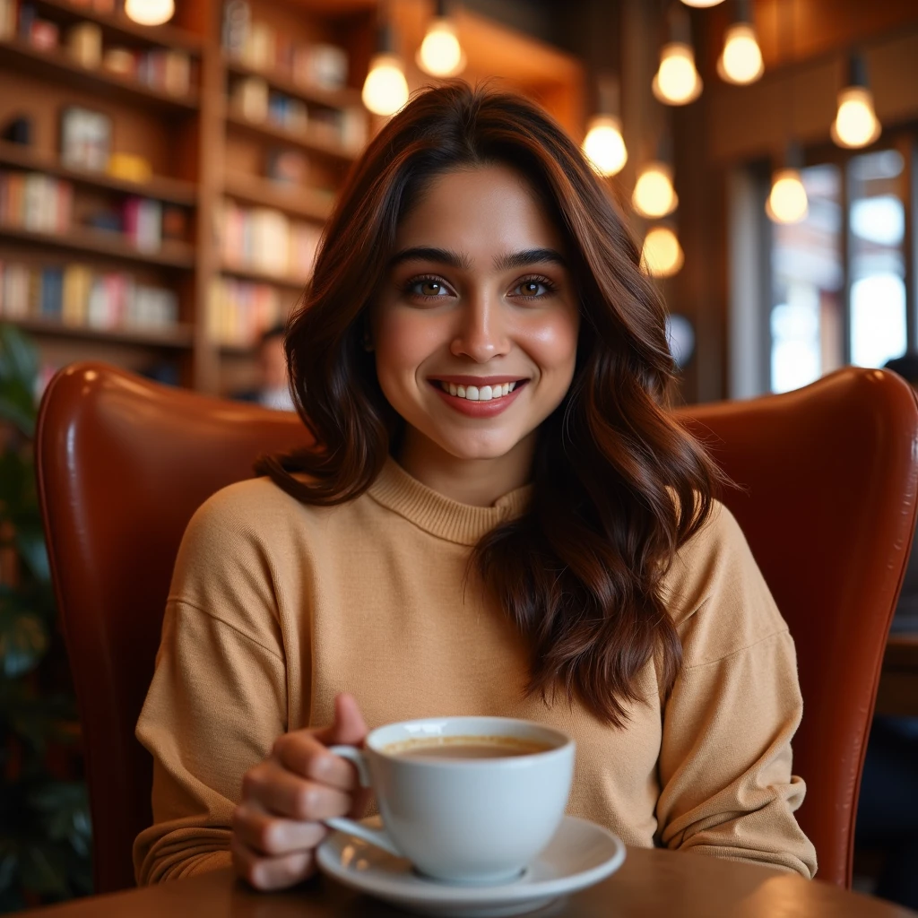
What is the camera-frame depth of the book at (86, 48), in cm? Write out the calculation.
Edges: (84, 22), (84, 67)
True span parallel to the image plane ≈ 19.4 cm
Span in pixels = 67 - 22 = 45 px
Focal length ≈ 1050 px
Distance = focal length × true span / span in pixels = 1050 × 19.4 / 45 = 452.7 cm
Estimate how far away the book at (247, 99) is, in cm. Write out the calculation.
Edges: (252, 76), (252, 120)
True span parallel to the image plane ≈ 21.3 cm
Span in pixels = 120 - 76 = 44 px
Distance = focal length × true span / span in pixels = 1050 × 21.3 / 44 = 508.3 cm
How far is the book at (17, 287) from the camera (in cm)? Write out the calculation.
Edges: (16, 263), (16, 318)
True span parallel to the image plane ≈ 23.1 cm
Span in pixels = 318 - 263 = 55 px
Distance = focal length × true span / span in pixels = 1050 × 23.1 / 55 = 441.0 cm
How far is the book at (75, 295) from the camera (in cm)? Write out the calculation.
Edges: (79, 265), (71, 325)
True span parallel to the image plane ≈ 26.7 cm
Span in pixels = √((79 - 71)² + (325 - 265)²) = 61 px
Distance = focal length × true span / span in pixels = 1050 × 26.7 / 61 = 459.6 cm
